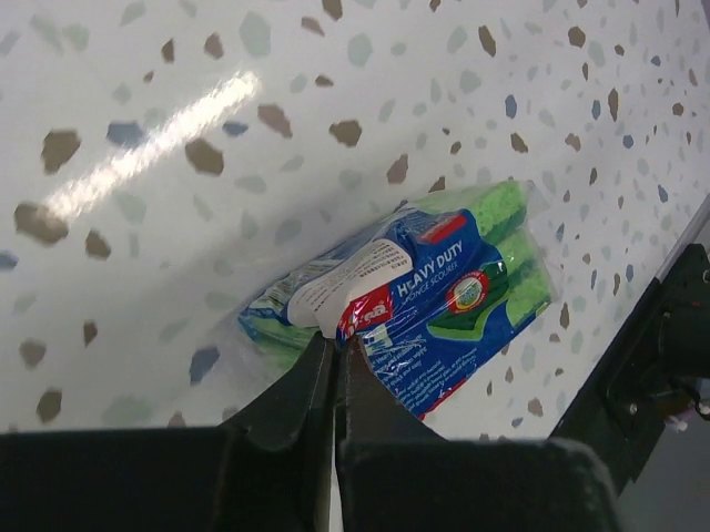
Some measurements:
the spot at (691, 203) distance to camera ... 43.3 centimeters.
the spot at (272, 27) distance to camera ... 21.2 centimeters.
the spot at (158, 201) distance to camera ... 19.1 centimeters.
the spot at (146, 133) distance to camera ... 18.7 centimeters.
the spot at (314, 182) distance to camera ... 22.7 centimeters.
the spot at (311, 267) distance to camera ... 19.1 centimeters.
